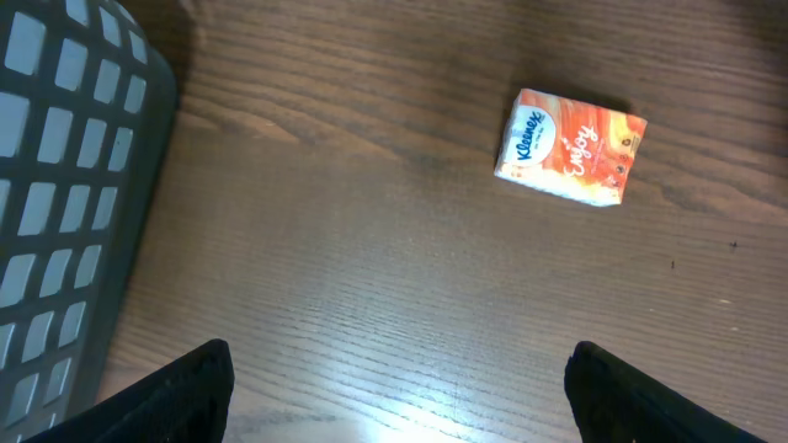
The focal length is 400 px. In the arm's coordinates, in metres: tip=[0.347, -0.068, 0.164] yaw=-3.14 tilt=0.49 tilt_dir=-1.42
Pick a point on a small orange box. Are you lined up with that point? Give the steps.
Small orange box: pixel (570, 139)
Spot straight below the gripper: (415, 279)
Gap right in the image ≈ 0.090 m
Gap up in the image ≈ 0.086 m
Image right, in the arm's axes = (cos(yaw), sin(yaw)) = (cos(-3.14), sin(-3.14)) = (-1.000, -0.002)
Image up, in the arm's axes = (-sin(yaw), cos(yaw)) = (0.002, -1.000)
Move = gap right × image right + gap up × image up = 0.090 × (-1.000, -0.002) + 0.086 × (0.002, -1.000) = (-0.090, -0.086) m
Target = tip + move = (0.347, -0.068) + (-0.090, -0.086) = (0.257, -0.154) m
Distance to move = √((-0.090)² + (-0.086)²) = 0.124 m
Lined up (within 0.02 m)? 0.124 ≥ 0.02, so no
